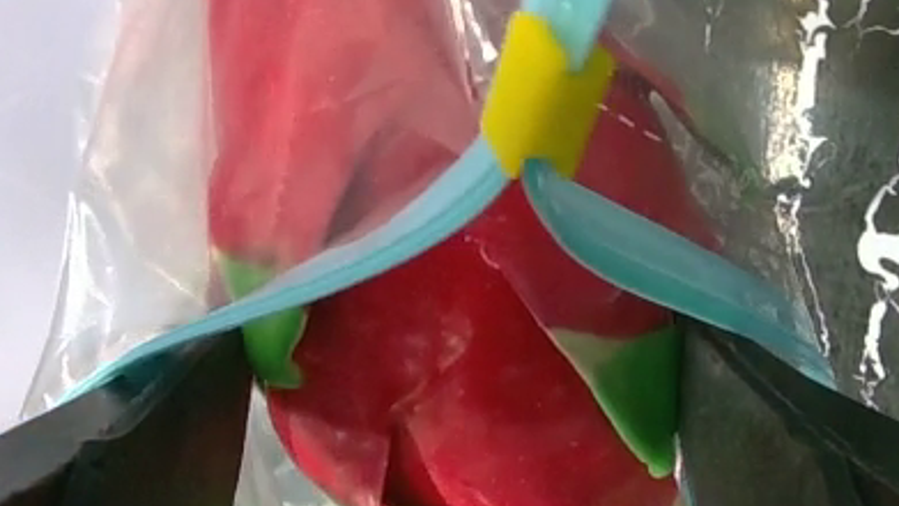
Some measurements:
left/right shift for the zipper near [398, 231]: left 8 mm
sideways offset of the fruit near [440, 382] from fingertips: left 3 mm
